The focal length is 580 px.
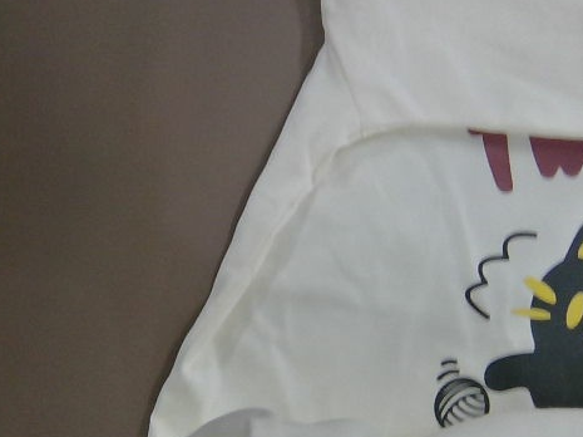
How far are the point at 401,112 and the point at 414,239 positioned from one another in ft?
0.224

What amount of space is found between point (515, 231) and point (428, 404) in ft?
0.346

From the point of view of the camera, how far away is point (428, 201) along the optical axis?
321 mm

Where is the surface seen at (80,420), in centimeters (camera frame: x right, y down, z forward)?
(-10.7, 10.2, 28.6)

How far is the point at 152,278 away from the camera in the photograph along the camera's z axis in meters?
0.297

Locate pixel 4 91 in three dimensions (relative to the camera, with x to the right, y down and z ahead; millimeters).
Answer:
(-147, -66, 291)

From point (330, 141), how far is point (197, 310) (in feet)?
0.371

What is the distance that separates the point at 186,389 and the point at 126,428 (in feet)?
0.119

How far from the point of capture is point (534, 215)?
0.330 metres

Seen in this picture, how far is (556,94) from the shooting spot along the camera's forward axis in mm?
335

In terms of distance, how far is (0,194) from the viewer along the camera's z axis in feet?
0.943

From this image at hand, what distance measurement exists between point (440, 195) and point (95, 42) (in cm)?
20.0

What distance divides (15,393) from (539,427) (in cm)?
25.7

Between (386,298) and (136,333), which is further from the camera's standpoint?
(386,298)

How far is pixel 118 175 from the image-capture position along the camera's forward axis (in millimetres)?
297

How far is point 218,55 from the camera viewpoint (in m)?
0.310

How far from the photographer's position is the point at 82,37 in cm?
29.9

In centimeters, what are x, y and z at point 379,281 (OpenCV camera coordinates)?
(4.7, 3.4, 31.5)

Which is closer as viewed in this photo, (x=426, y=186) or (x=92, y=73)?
(x=92, y=73)

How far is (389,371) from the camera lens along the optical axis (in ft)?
1.024

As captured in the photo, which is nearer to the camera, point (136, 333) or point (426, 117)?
point (136, 333)
